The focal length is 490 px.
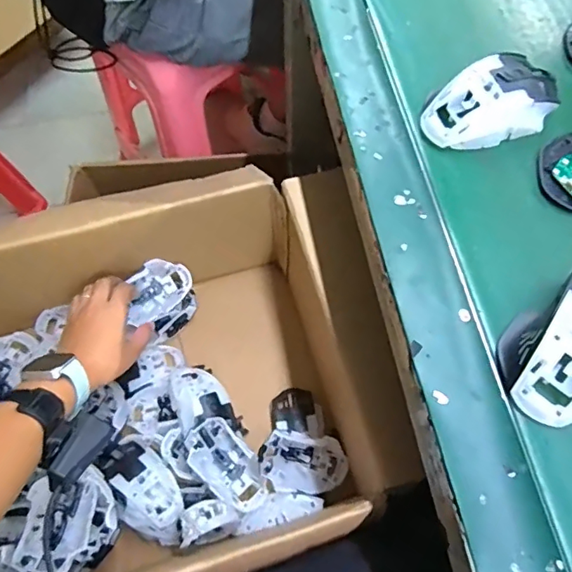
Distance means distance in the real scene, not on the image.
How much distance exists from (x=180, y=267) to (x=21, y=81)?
1.190m

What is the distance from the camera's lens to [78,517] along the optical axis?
1.719 feet

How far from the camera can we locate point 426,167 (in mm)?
404

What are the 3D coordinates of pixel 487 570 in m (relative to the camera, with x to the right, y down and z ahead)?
(0.119, 0.167, 0.290)

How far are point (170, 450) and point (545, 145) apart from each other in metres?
0.519

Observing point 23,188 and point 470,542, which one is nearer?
point 470,542

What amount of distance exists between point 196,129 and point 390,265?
27.22 inches

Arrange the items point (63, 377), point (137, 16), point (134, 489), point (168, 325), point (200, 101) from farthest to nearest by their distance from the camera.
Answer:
1. point (200, 101)
2. point (137, 16)
3. point (168, 325)
4. point (134, 489)
5. point (63, 377)

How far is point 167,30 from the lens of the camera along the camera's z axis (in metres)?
0.782

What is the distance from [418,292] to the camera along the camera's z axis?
1.196 ft

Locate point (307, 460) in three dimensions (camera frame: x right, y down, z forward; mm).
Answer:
(26, 213, 606)

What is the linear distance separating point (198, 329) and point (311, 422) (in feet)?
0.754

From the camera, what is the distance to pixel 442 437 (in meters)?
0.319

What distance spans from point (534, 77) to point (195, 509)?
20.72 inches

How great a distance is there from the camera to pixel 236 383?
723 millimetres

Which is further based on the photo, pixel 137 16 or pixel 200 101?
pixel 200 101

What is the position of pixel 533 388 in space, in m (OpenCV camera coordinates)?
(0.161, 0.067, 0.322)

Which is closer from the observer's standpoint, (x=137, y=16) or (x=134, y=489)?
(x=134, y=489)

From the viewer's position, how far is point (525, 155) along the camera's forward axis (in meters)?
0.407

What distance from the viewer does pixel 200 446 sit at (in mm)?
597

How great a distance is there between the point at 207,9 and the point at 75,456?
2.130 ft

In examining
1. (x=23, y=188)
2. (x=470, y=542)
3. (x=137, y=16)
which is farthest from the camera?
(x=23, y=188)

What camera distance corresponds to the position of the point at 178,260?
680 mm
